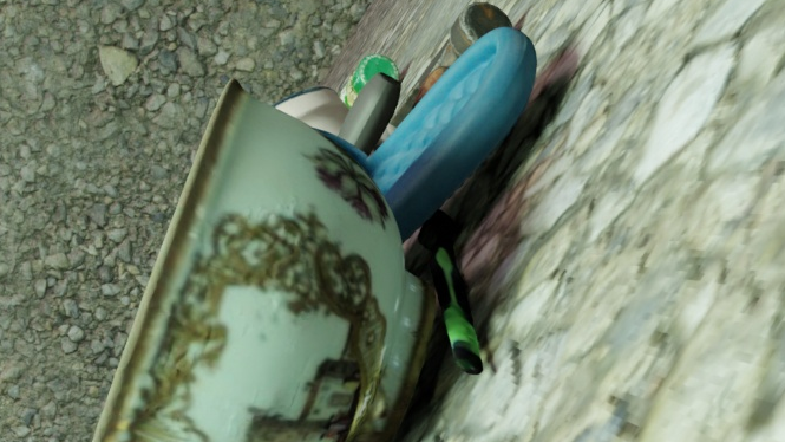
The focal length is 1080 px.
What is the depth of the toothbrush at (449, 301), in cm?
41.1
